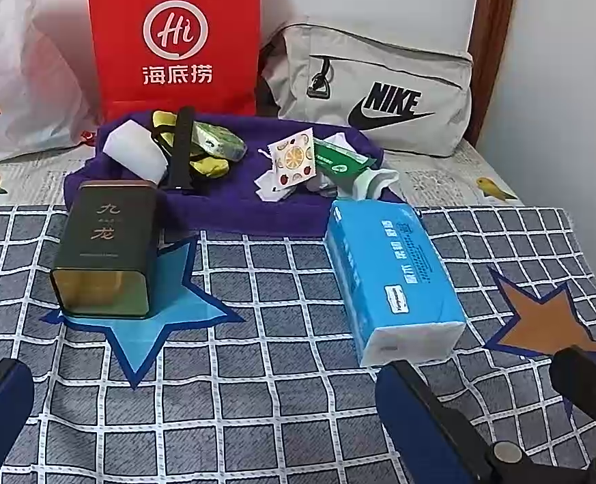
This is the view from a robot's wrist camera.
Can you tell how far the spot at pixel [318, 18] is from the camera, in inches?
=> 22.0in.
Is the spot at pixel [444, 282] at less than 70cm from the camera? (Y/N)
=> Y.
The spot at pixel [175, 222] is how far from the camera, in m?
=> 0.416m.
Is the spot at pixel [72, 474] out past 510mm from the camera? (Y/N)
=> N.
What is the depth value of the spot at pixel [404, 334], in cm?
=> 31.6cm.
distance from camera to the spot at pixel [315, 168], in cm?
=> 48.2cm.
